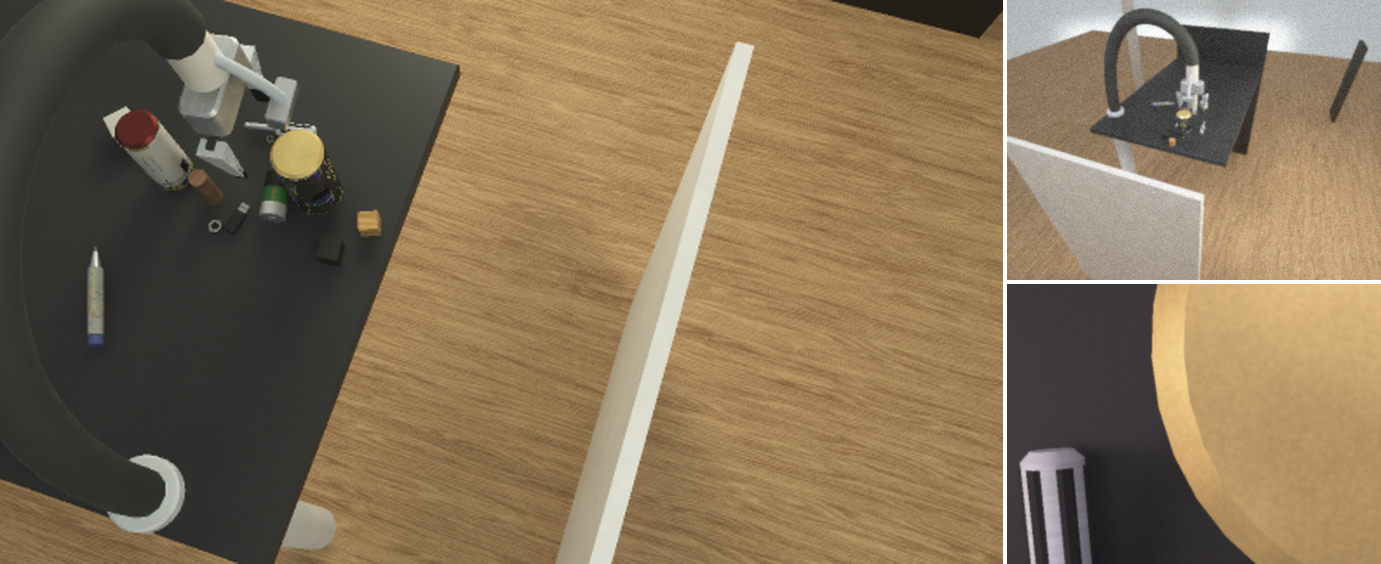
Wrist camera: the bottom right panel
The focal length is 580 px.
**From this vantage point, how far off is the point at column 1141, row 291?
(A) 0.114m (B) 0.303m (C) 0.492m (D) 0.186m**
(D)

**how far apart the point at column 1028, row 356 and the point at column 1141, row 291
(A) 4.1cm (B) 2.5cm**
(A)

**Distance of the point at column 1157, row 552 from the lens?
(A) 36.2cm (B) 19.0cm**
(B)

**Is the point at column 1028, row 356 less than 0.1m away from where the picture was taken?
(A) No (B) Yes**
(A)

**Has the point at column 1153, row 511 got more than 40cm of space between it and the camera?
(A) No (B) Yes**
(A)

